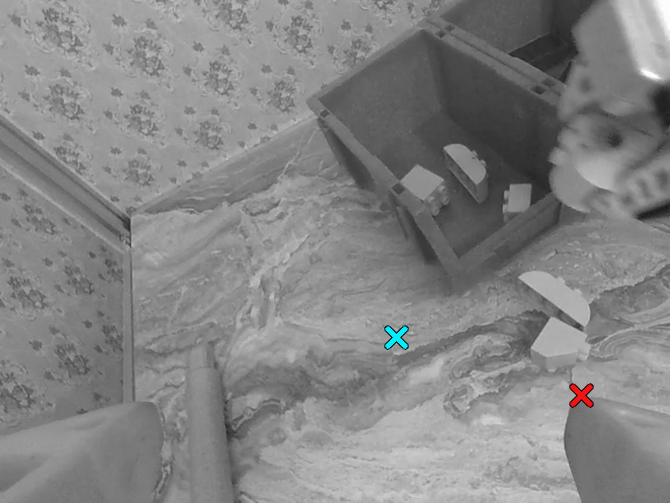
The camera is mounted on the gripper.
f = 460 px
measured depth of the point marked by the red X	35 cm
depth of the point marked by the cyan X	42 cm
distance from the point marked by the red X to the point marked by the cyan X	16 cm
